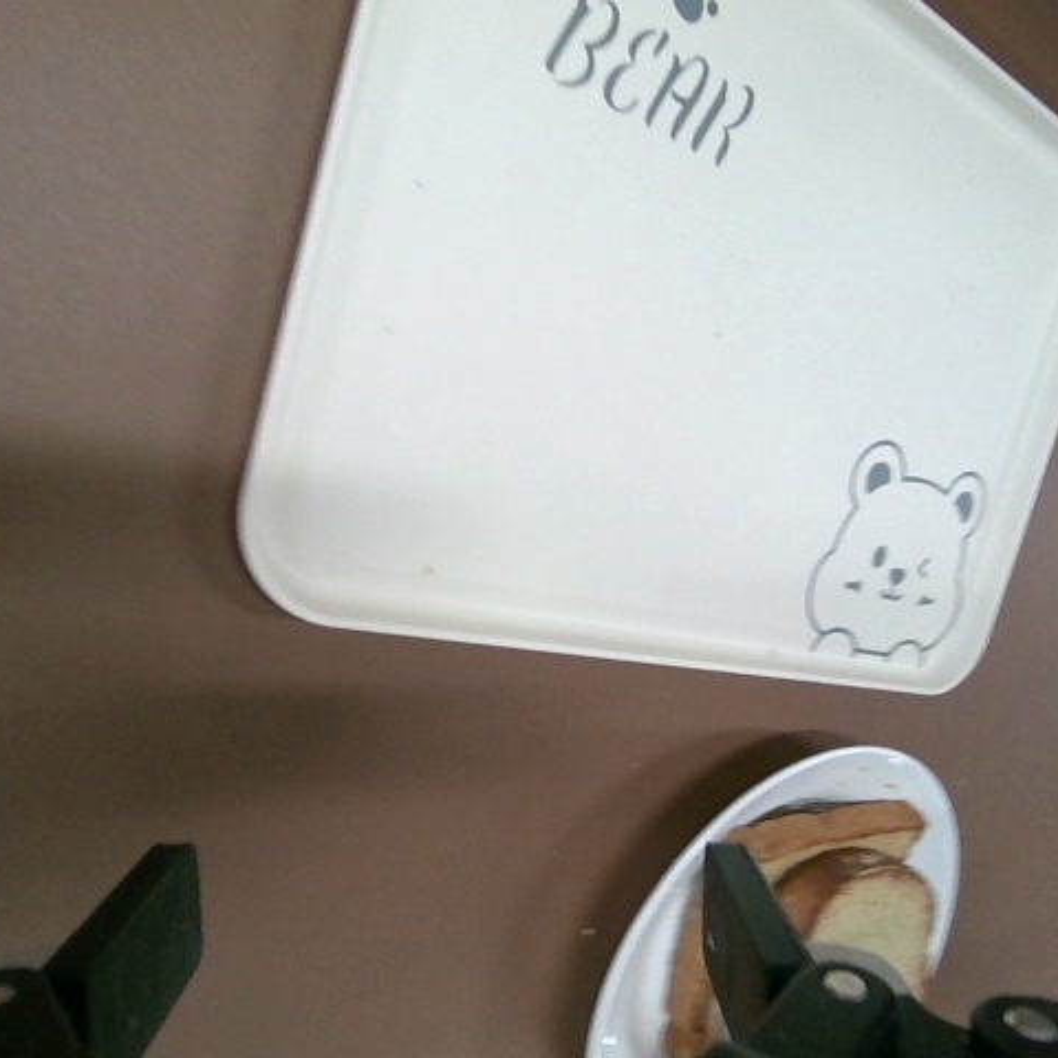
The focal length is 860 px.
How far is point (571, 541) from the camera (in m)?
0.306
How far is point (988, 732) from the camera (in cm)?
48.1
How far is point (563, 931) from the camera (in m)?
0.351
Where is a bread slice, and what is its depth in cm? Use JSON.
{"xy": [849, 898], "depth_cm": 34.5}
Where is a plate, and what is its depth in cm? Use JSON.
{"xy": [860, 772], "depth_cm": 37.7}
